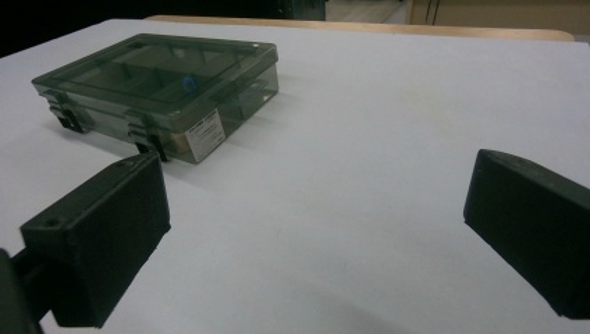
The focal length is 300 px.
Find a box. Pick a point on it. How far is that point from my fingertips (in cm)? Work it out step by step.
Where the fingertips would meet: pixel (318, 184), depth ≈ 11.2 cm
Box: pixel (164, 92), depth ≈ 24.0 cm
Ahead = object depth - fingertip depth = 24.0 - 11.2 = 12.8 cm
Right of the fingertips ≈ -11.2 cm
Down from the fingertips ≈ -6.6 cm
Distance = √(ahead² + right² + down²) = √(12.8² + (-11.2)² + (-6.6)²) = 18.2 cm
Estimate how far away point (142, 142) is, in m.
0.225
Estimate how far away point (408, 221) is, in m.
0.170
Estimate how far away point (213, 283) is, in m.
0.156
